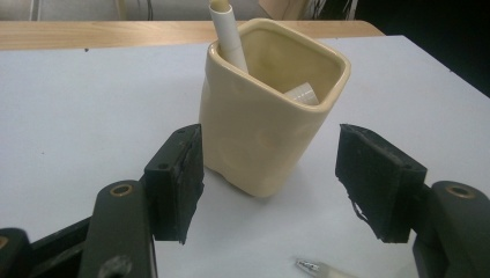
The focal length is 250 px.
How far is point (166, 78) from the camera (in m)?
0.293
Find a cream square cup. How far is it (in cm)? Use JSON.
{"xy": [260, 126], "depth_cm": 15.3}
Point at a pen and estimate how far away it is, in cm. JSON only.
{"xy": [309, 266], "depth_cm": 18.8}
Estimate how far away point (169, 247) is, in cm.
17.7
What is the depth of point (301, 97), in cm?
19.1
